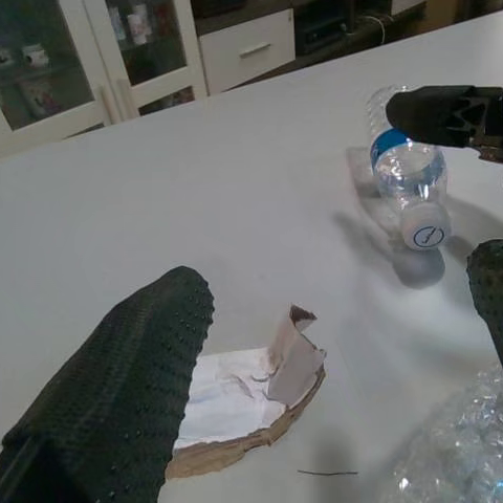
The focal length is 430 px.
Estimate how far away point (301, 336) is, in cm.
18.2
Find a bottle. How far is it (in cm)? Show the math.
Location: (407, 167)
Edge pixels: (375, 179), (442, 156)
Apparent span = sqrt((442 - 375)^2 + (179 - 156)^2) = 71 px
True span: about 4.9 cm
Depth = focal length * true span / apparent span = 430 * 4.9 / 71 = 29.7 cm
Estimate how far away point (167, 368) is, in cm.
7.6
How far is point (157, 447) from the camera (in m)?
0.070
